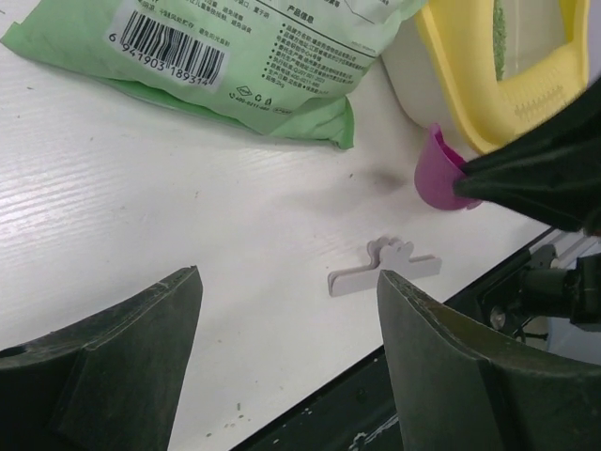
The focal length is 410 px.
Check whether the distance from the camera to the surface at 122,73 is below 130 mm. Return a boolean.
=> false
Which is more close to camera, the surface at 442,60 or the surface at 417,427?
=> the surface at 417,427
Which has the larger distance to the camera, the surface at 8,66 or the surface at 589,108?
=> the surface at 8,66
What distance is the surface at 210,394 from the camera at, in millimetres?
=> roughly 306 mm
